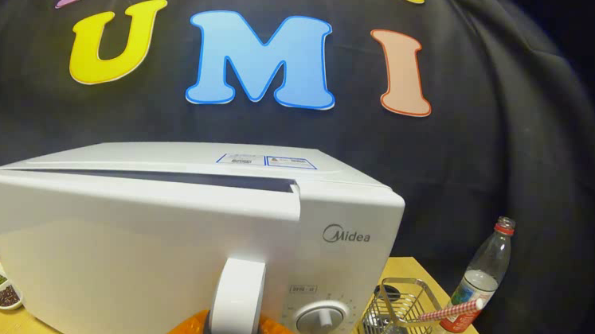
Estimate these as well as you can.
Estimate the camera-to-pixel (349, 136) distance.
608 mm
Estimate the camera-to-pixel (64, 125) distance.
492 mm
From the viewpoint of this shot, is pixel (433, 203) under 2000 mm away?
Yes
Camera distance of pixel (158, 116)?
548 mm
